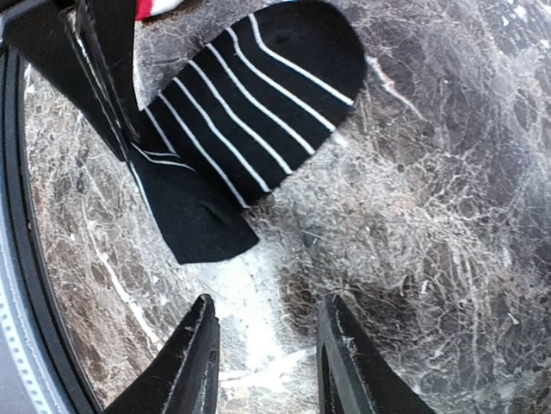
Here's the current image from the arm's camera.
The depth of the black sock at (250, 113) is 0.125 m.
The distance from the camera to the spot at (383, 220) is 0.111 m.
In this image, the depth of the spot at (296, 87) is roughly 0.120 m.
The 3D distance between the black sock at (250, 113) and the spot at (341, 392) comes to 0.110 m.
The straight-line distance between the spot at (383, 220) and the spot at (170, 207) is 0.084 m.
Seen from the camera, the spot at (83, 333) lies at a depth of 0.158 m.
The distance between the lens and the spot at (341, 392) is 0.061 m.
The camera sees the spot at (112, 109) at a depth of 0.095 m.
